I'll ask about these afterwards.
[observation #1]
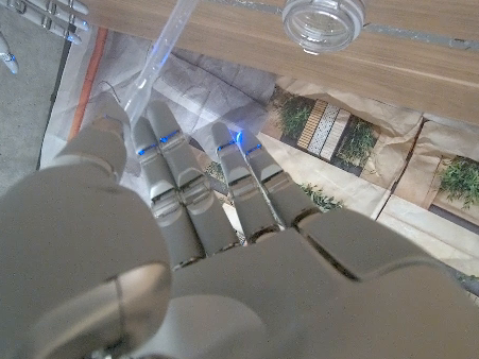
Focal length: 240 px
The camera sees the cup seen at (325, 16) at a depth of two hundred twenty-five millimetres.
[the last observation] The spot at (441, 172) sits five hundred fifty-five millimetres from the camera.
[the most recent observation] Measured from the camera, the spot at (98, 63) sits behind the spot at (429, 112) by two hundred forty-five millimetres.
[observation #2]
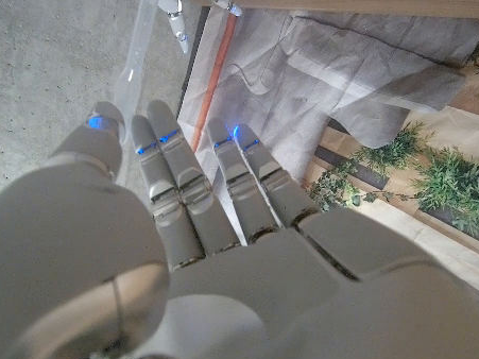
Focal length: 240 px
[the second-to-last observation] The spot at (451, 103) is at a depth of four hundred ninety-seven millimetres.
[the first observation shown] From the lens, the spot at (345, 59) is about four hundred seventy millimetres away.
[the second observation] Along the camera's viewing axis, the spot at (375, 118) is five hundred eighty-three millimetres out.
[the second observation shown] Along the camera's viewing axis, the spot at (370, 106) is five hundred ninety-eight millimetres out.
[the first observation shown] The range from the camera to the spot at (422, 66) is four hundred twelve millimetres.
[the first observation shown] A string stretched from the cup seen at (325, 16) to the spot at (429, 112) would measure four hundred seventy-eight millimetres.
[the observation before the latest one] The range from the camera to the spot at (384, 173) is five hundred seventy-eight millimetres.
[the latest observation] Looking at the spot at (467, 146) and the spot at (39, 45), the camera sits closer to the spot at (467, 146).
